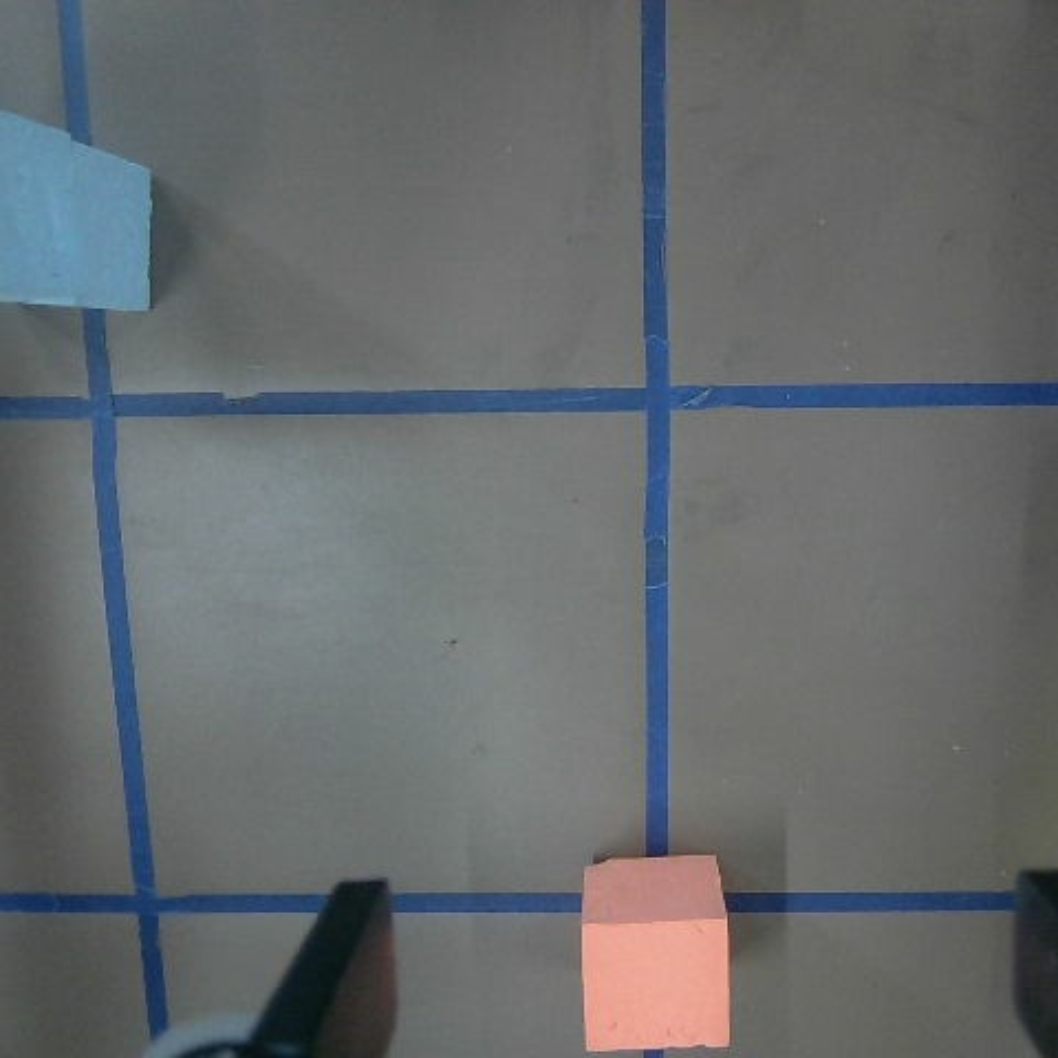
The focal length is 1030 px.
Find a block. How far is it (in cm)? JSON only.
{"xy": [653, 913], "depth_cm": 43.3}
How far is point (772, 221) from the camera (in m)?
0.434
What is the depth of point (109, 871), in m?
0.490
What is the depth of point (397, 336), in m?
0.445
